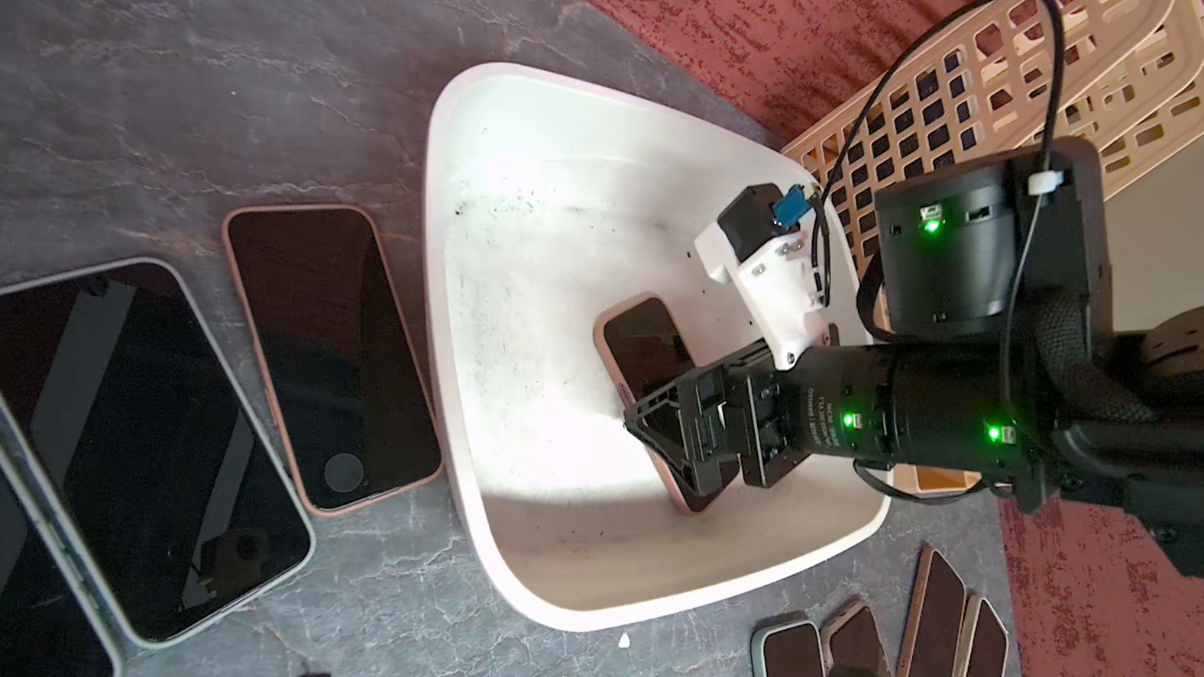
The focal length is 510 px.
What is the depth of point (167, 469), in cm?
22.1
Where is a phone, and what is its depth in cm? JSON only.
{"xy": [310, 272], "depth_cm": 26.7}
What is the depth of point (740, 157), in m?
0.378
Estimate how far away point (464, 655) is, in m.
0.278
